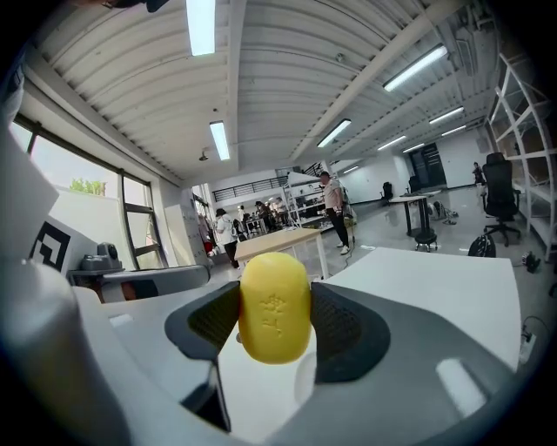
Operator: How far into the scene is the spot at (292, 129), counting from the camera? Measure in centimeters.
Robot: 248.1
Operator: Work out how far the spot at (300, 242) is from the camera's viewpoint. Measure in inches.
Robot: 52.3
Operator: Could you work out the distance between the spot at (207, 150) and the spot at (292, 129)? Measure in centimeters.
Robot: 185.3
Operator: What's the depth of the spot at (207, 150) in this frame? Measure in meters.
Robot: 2.318
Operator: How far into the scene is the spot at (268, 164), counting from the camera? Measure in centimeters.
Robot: 381.0
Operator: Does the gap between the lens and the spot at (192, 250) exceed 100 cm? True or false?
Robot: True
